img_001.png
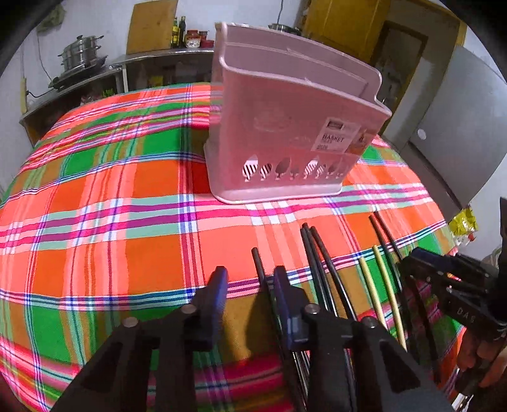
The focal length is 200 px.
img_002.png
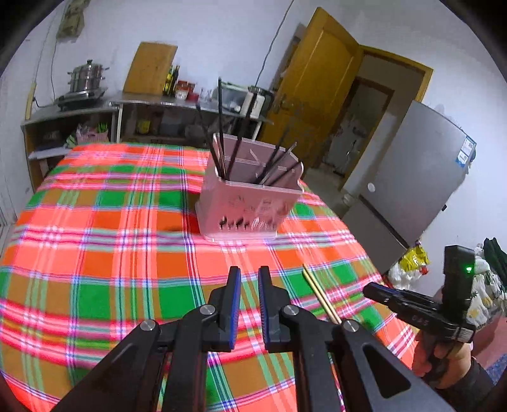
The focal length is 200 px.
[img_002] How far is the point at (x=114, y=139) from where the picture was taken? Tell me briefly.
91.0 centimetres.
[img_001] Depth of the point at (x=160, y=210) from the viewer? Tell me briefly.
Around 14.6 centimetres.
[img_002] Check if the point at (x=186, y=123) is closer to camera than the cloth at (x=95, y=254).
no
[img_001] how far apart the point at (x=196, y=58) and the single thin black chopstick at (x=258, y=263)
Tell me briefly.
About 149.9 centimetres.
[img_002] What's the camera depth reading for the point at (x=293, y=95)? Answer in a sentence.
That's 138.4 centimetres.
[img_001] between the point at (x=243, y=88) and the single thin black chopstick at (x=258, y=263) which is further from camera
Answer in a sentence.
The single thin black chopstick at (x=258, y=263) is more distant.
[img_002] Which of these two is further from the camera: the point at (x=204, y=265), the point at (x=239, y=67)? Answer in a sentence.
The point at (x=239, y=67) lies farther out.
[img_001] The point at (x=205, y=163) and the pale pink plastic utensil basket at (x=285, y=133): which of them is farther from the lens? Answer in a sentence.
It would be the point at (x=205, y=163).
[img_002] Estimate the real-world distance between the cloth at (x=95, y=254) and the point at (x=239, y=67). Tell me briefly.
Around 180.2 centimetres, point to point.
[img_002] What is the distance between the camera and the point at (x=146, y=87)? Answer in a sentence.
I'd say 106.0 centimetres.
